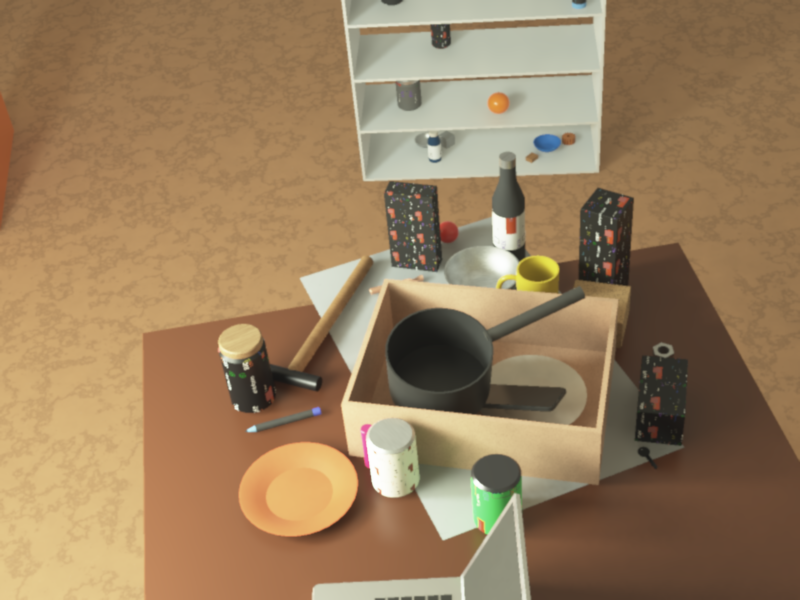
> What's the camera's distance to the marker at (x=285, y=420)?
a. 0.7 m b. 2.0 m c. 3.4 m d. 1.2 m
b. 2.0 m
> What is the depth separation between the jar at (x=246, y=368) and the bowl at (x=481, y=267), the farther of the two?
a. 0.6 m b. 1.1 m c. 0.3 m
c. 0.3 m
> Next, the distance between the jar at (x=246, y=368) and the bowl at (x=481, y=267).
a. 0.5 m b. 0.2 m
a. 0.5 m
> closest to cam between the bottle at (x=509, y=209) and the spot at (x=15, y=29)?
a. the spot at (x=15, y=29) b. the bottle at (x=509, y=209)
b. the bottle at (x=509, y=209)
